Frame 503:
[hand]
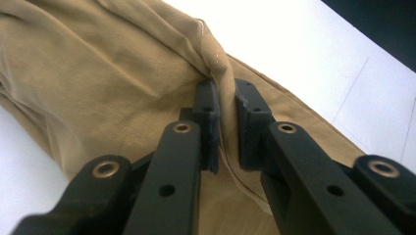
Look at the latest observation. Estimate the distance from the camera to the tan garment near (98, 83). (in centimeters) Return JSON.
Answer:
{"result_cm": 11.3}
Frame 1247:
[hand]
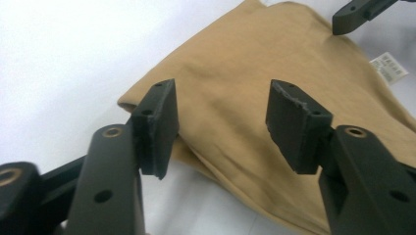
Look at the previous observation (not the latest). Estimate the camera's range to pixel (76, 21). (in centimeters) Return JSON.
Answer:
{"result_cm": 12.1}
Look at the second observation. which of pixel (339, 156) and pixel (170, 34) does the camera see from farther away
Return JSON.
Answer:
{"result": "pixel (170, 34)"}
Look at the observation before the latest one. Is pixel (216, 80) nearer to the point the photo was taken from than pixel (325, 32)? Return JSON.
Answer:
{"result": true}
